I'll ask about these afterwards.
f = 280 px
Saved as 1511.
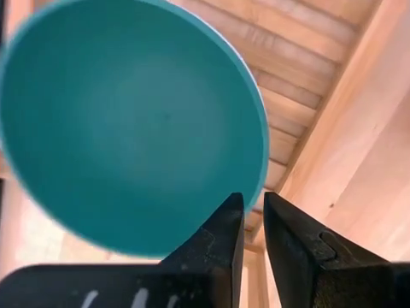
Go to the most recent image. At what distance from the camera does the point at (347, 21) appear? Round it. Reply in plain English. Looks like 19cm.
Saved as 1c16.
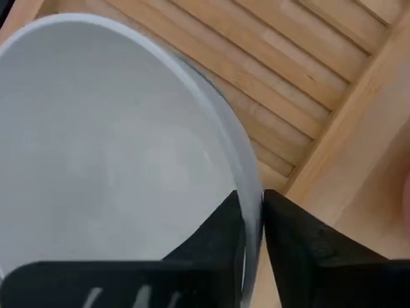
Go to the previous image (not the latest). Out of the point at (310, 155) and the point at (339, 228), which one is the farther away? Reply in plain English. The point at (339, 228) is further.
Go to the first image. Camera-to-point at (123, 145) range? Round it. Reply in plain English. Its depth is about 19cm.
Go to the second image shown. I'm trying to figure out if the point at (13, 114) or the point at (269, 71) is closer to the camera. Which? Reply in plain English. The point at (13, 114) is closer.
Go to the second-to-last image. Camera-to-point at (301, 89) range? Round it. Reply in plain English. Close to 21cm.
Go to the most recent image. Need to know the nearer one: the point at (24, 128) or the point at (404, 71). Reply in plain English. Closer: the point at (24, 128)
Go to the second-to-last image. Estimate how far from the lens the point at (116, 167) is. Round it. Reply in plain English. Around 19cm.
